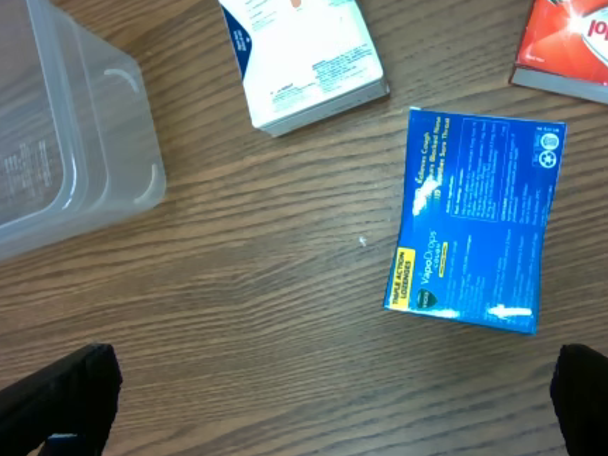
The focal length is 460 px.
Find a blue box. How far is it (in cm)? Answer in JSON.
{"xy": [482, 159], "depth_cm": 24.0}
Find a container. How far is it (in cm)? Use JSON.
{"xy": [21, 156], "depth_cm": 34.2}
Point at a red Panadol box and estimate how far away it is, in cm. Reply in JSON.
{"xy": [594, 51], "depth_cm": 23.2}
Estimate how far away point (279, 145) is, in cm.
29.8
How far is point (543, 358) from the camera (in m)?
0.258
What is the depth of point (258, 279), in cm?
29.7
